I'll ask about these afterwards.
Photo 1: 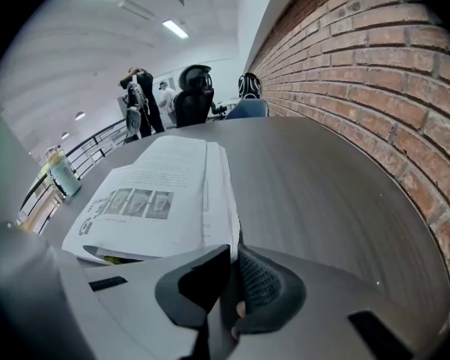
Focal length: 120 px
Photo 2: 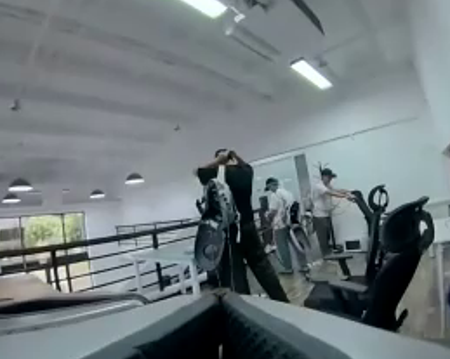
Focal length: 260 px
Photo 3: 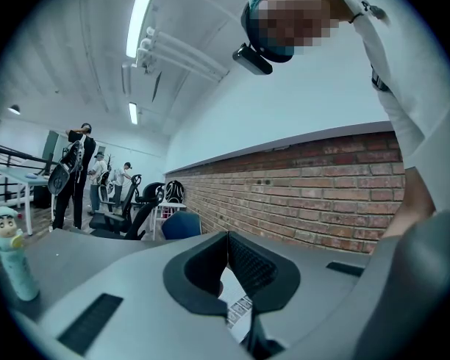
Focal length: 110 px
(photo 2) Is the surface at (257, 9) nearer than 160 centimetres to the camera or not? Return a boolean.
false
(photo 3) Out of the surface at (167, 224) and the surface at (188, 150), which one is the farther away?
That would be the surface at (188, 150).
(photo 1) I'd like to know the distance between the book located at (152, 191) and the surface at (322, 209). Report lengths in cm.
That's roughly 22.9 centimetres.
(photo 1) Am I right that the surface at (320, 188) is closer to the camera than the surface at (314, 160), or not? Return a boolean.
true
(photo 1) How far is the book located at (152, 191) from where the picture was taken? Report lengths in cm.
That's 15.7 centimetres.
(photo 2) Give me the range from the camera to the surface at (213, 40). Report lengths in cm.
347.5 centimetres.
